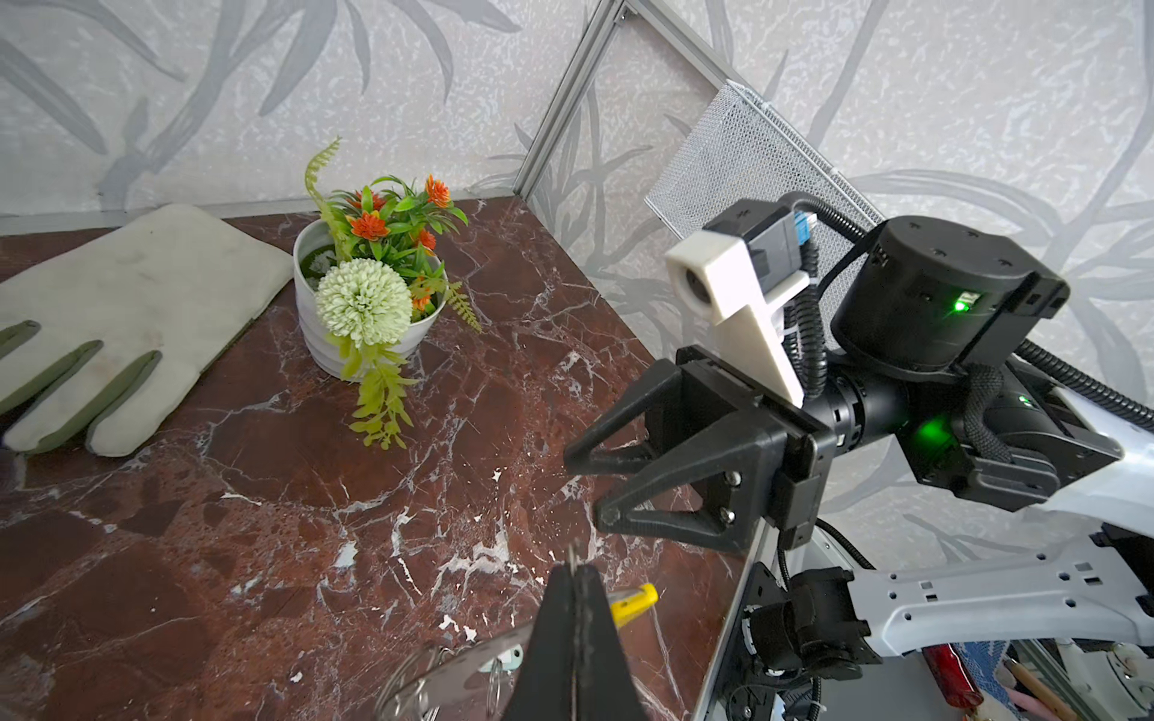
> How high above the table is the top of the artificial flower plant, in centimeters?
19.5cm.
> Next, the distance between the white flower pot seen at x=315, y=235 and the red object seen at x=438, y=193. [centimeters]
12.6cm.
